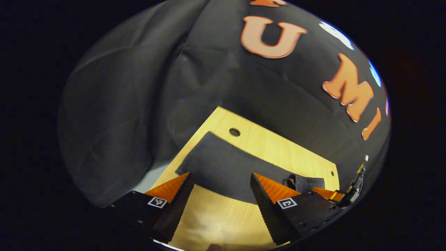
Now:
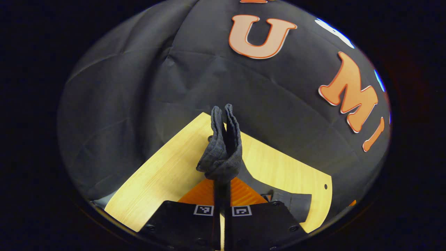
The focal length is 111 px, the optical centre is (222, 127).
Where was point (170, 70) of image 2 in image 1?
[183, 66]
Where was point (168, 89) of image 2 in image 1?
[181, 85]
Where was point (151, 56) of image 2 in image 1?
[166, 52]
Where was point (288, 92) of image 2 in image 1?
[296, 88]
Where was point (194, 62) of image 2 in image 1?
[208, 59]
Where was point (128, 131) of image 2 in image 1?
[141, 129]
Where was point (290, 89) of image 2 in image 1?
[298, 85]
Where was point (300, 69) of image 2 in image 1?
[306, 67]
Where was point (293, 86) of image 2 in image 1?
[301, 82]
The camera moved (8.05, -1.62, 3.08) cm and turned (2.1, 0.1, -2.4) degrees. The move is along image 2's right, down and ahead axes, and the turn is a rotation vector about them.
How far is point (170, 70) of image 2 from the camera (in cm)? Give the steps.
Match in image 1: (183, 66)
Lens distortion: too large to triangulate
Depth by eye ≈ 46.7 cm
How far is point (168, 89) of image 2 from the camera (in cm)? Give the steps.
Match in image 1: (181, 85)
Lens distortion: too large to triangulate
Depth by eye ≈ 53.4 cm
